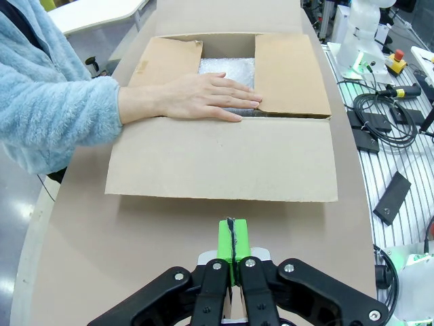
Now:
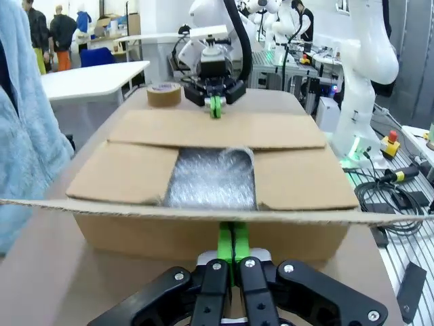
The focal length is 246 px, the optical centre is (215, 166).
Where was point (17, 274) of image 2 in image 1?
[79, 182]
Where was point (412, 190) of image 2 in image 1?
[412, 108]
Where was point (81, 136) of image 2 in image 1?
[102, 55]
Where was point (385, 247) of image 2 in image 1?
[376, 153]
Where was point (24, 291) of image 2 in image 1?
[86, 193]
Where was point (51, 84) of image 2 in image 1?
[68, 17]
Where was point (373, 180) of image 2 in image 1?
[374, 92]
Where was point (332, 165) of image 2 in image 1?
[316, 80]
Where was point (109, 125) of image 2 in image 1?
[133, 48]
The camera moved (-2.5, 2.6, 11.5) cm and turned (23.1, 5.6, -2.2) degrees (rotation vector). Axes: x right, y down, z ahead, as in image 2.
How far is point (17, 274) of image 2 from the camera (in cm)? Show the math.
Match in image 1: (79, 182)
Lens distortion: too large to triangulate
Depth by eye ≈ 25.5 cm
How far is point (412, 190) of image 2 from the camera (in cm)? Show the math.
Match in image 1: (412, 108)
Lens distortion: too large to triangulate
Depth by eye ≈ 63.6 cm
